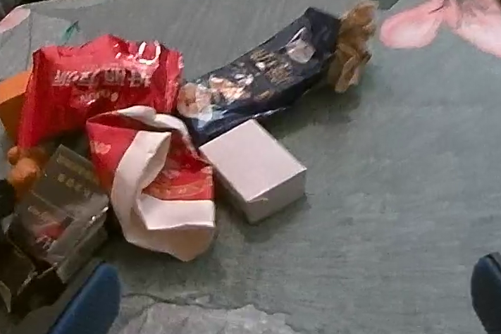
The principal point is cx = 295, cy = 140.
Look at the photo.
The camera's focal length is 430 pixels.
Input: Give me the signed offset of the brown scrunchie from the camera along each of the axes x right, y down, z forward, in cm.
Output: [3.6, -5.8, 28.3]
